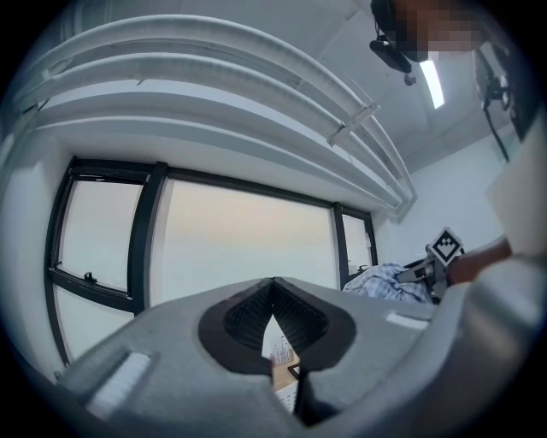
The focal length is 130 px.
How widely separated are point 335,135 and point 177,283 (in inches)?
55.89

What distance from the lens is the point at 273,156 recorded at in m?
0.79

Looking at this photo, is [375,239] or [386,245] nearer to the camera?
[386,245]

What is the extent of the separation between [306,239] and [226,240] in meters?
0.71

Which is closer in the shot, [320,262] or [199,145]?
[199,145]

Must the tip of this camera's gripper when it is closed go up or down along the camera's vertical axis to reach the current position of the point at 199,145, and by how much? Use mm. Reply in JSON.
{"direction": "up", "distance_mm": 441}

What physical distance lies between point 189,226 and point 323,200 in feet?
4.17

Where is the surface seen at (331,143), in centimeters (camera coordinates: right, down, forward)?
(41.4, -53.3, 80.9)

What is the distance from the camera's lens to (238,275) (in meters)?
0.82

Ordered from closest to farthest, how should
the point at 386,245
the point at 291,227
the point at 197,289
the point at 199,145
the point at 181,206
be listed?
the point at 199,145 < the point at 197,289 < the point at 181,206 < the point at 291,227 < the point at 386,245

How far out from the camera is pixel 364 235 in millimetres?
1668

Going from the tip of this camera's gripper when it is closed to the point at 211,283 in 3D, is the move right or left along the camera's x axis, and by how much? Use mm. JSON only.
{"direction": "left", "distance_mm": 408}

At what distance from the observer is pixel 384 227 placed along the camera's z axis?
1.59 m

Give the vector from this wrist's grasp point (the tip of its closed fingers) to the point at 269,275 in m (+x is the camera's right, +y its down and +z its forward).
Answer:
(-0.038, 0.383, 0.816)

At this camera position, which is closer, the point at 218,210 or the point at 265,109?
the point at 265,109

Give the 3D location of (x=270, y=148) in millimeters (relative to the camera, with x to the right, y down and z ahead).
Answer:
(-21, -462, 804)

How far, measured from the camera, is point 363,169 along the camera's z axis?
1.19 metres

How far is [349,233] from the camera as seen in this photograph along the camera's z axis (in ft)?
4.83

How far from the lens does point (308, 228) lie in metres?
1.22

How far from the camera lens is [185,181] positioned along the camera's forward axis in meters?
0.82

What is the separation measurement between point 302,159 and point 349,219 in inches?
42.57

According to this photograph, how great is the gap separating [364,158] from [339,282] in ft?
4.09

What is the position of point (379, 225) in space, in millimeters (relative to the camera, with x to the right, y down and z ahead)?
(1634, 124, 1657)

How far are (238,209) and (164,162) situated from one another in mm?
622

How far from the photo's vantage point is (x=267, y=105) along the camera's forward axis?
57.3cm

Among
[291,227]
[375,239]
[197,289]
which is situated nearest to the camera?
[197,289]

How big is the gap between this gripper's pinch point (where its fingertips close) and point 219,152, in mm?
765
